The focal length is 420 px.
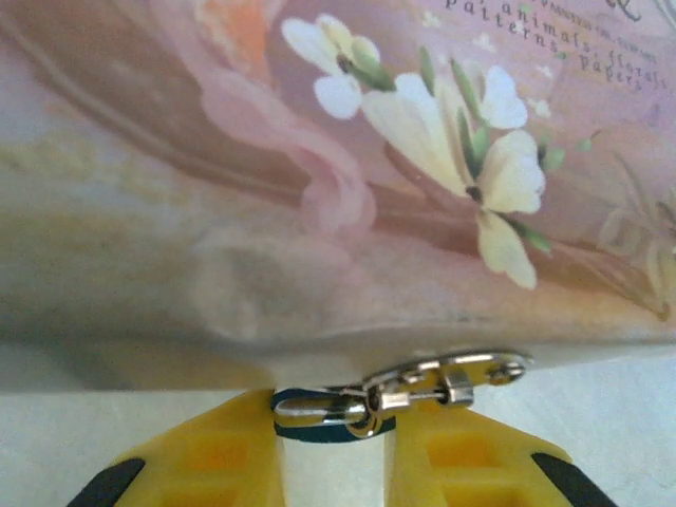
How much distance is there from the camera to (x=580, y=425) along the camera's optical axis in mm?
178

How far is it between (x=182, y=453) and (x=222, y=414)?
1.0 centimetres

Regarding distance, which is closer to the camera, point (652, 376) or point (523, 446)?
point (523, 446)

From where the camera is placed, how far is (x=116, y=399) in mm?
101

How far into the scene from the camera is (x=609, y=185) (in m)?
0.068

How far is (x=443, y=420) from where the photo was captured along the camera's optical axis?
0.073 m

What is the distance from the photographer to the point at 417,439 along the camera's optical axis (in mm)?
67

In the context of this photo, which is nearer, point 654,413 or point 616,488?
point 616,488

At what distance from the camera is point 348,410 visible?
0.235 feet

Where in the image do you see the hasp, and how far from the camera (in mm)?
[449,378], 58 mm

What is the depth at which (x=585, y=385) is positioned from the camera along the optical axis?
0.187m

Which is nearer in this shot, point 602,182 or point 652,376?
point 602,182

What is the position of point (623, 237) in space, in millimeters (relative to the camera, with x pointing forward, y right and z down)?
(66, 47, -3)

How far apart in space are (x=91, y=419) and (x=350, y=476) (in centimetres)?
7.3

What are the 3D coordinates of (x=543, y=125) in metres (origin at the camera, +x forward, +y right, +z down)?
(0.063, 0.032, -0.020)

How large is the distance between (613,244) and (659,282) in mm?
12

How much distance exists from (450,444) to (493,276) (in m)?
0.035

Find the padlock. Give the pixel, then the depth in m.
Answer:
(318,415), 0.072 m

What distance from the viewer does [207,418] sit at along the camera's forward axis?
0.248ft
